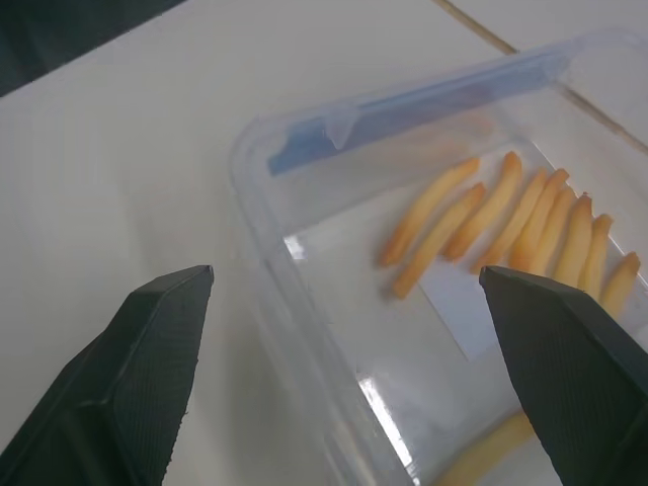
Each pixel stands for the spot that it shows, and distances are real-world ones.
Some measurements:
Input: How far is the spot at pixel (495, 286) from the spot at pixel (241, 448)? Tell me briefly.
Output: Straight line: 9.8 centimetres.
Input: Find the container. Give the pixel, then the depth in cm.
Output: (349, 294), 16.7 centimetres
